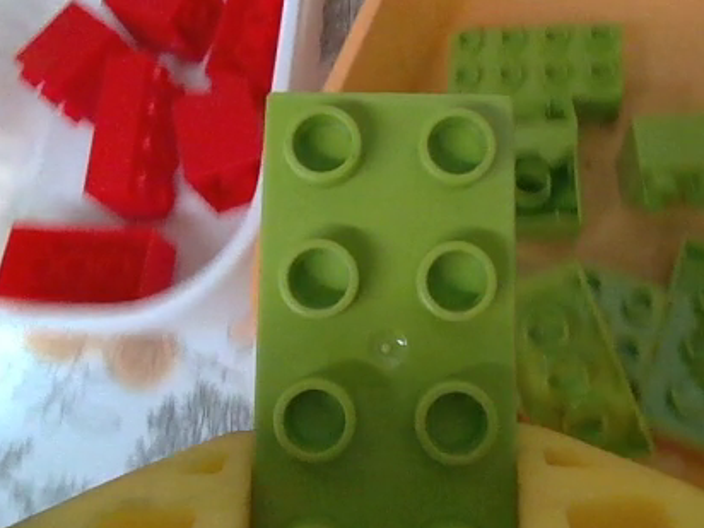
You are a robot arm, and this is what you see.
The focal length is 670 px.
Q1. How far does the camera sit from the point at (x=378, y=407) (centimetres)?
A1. 8.2 centimetres

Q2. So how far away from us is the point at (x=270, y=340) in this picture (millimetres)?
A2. 83 millimetres

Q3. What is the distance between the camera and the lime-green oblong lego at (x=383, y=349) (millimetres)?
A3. 82 millimetres

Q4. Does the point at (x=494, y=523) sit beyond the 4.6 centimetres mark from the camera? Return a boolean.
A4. true

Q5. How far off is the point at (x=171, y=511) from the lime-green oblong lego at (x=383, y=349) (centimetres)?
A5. 2.9 centimetres

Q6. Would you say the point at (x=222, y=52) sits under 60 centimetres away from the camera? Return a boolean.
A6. true

